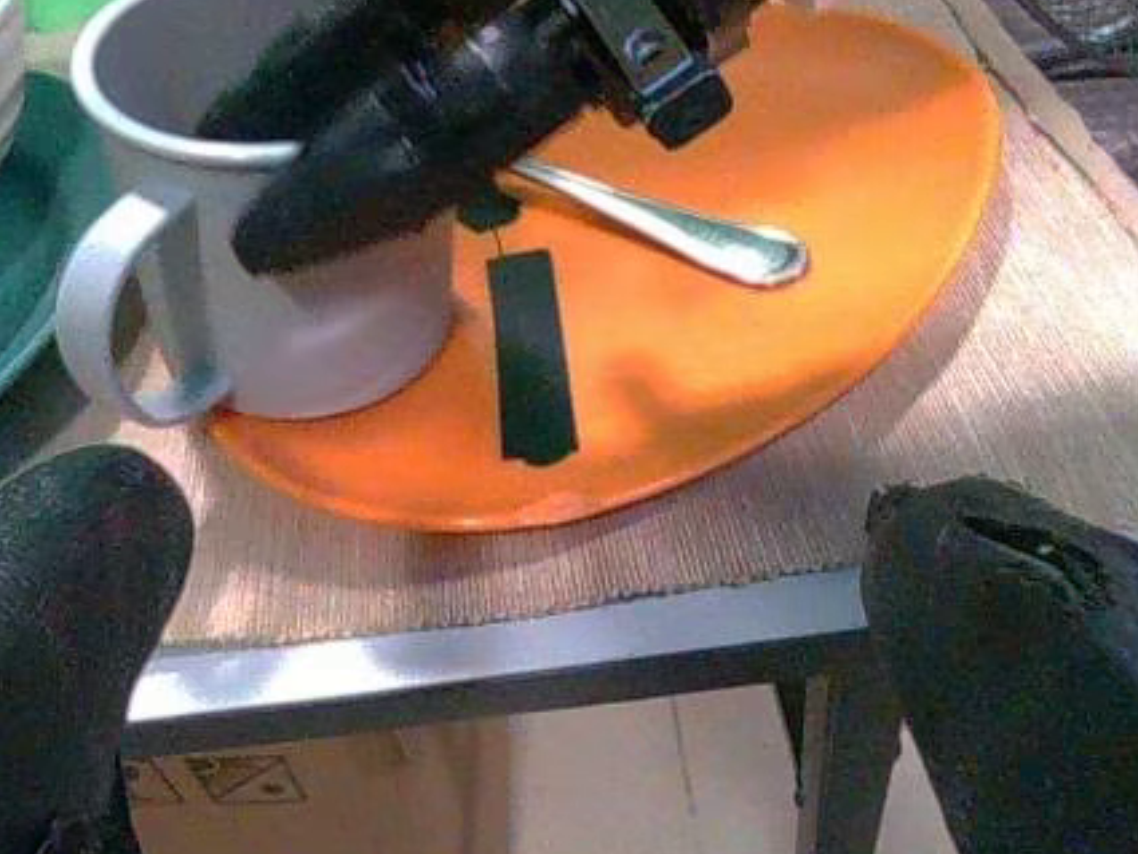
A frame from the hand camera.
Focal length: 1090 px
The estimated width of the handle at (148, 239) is 0.032 meters.
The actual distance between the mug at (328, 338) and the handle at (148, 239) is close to 0.046 meters.
